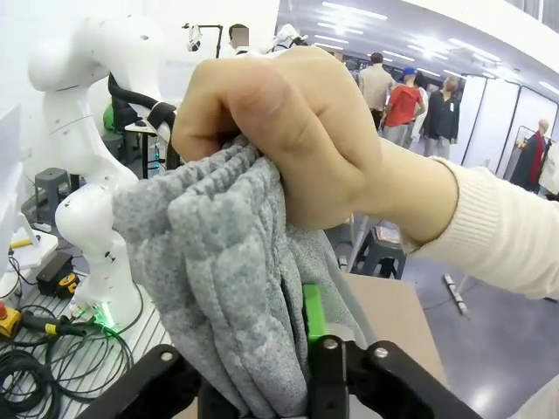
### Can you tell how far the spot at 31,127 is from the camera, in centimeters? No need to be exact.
217 cm

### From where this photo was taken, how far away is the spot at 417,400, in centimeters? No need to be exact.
8 cm

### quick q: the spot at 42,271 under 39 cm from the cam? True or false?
false

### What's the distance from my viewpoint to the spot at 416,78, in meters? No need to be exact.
3.41 m

